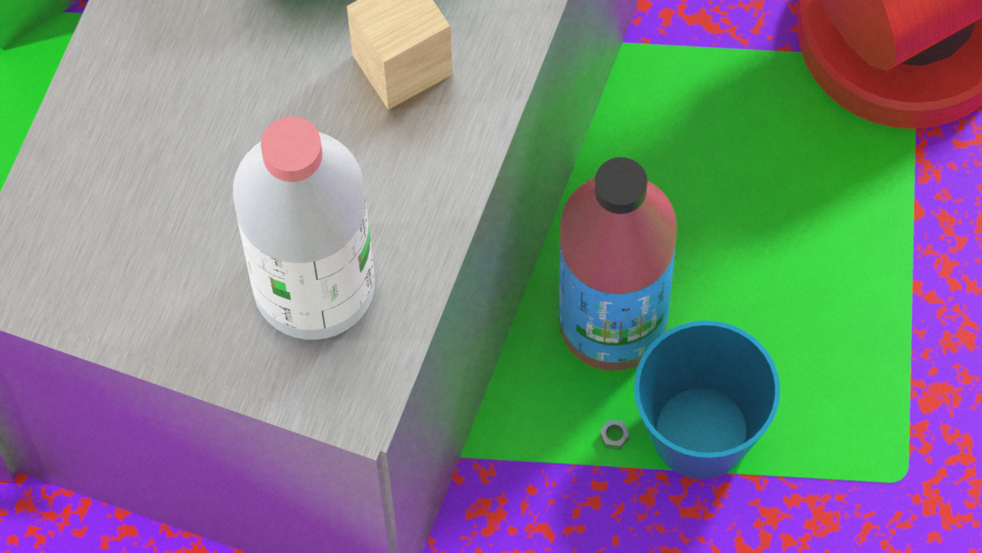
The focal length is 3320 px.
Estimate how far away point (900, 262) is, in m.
2.110
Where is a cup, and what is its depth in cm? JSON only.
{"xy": [705, 396], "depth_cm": 207.3}
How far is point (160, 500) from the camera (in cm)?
200.4
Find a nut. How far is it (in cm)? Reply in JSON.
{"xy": [614, 426], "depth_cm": 206.5}
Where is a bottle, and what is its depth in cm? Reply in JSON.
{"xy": [615, 266], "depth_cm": 193.8}
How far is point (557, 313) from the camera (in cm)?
210.0
